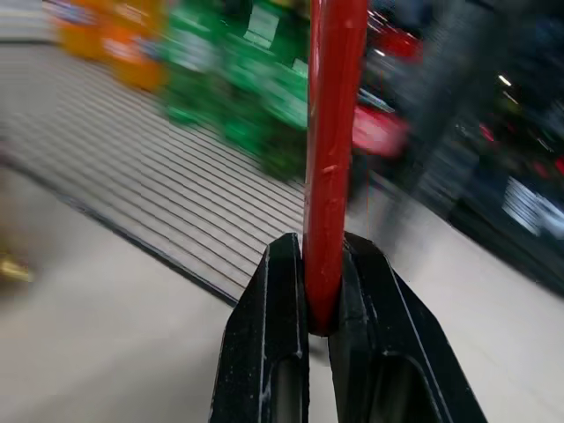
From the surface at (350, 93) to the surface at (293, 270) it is 4 centimeters.
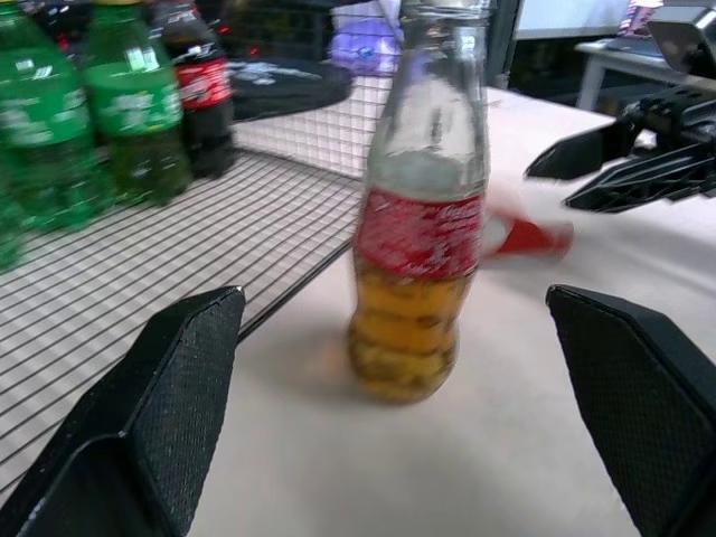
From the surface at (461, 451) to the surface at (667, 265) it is 23 centimeters.
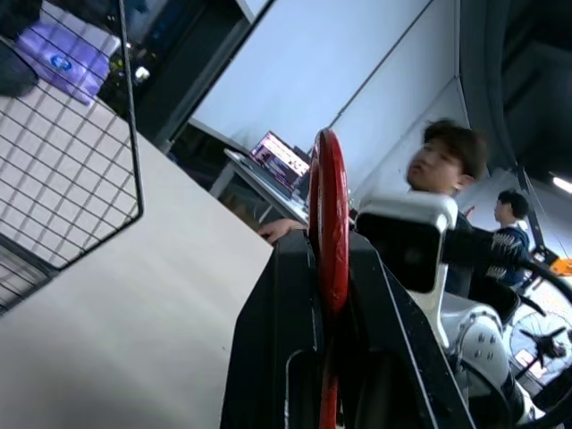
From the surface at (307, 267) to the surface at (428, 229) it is 11 centimeters.
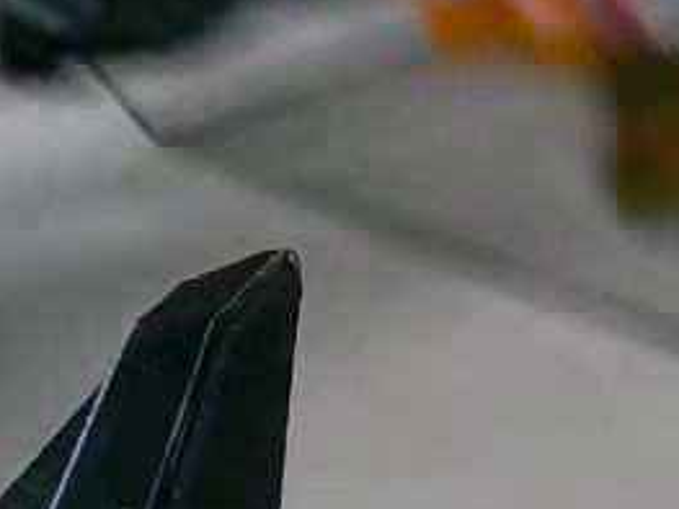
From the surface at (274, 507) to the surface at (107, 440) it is 2 centimeters.
